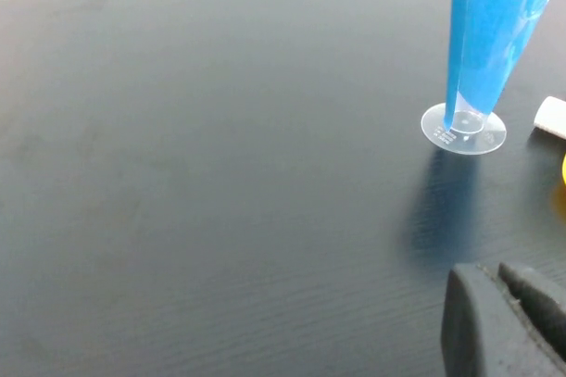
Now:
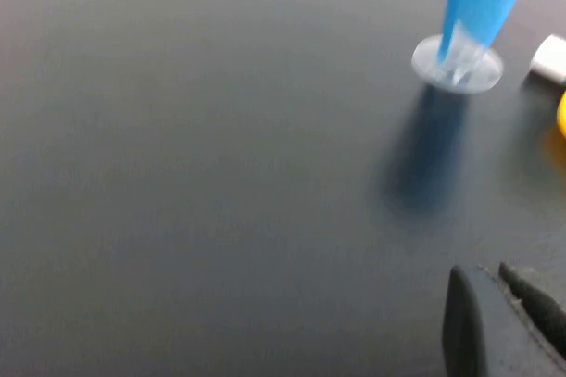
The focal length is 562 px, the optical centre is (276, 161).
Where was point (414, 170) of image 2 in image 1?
[429, 234]
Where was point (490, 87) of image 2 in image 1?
[496, 147]
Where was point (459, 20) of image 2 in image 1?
[461, 90]
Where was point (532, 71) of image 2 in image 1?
[537, 128]
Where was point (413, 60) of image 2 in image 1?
[422, 126]
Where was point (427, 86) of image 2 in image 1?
[437, 150]
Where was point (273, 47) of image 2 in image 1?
[290, 121]
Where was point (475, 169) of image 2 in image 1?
[487, 229]
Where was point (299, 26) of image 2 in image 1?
[313, 98]
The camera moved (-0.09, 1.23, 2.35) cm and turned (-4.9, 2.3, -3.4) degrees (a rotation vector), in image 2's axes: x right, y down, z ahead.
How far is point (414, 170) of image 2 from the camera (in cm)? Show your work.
Same point in image 1: (429, 234)
Lens distortion: small
Corrected for the turn = (429, 234) rotated by (4.9, -2.3, 3.4) degrees = (401, 193)
Disparity in y = 193 - 170 = 23 px
Pixels from centre = 193 - 161 = 32 px
Depth = (focal length · move down - pixels from centre · move ahead) / disparity = (562 · 1.23 - 32 · 2.35) / 23 = (691.26 - 75.2) / 23 = 616.06 / 23 = 26.8 cm
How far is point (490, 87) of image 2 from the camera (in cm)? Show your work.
Same point in image 1: (496, 147)
Lens distortion: small
Corrected for the turn = (496, 147) rotated by (4.9, -2.3, 3.4) degrees = (473, 112)
Disparity in y = 112 - 87 = 25 px
Pixels from centre = 112 - 161 = -49 px
Depth = (focal length · move down - pixels from centre · move ahead) / disparity = (562 · 1.23 - (-49) · 2.35) / 25 = (691.26 - (-115.15)) / 25 = 806.41 / 25 = 32.3 cm
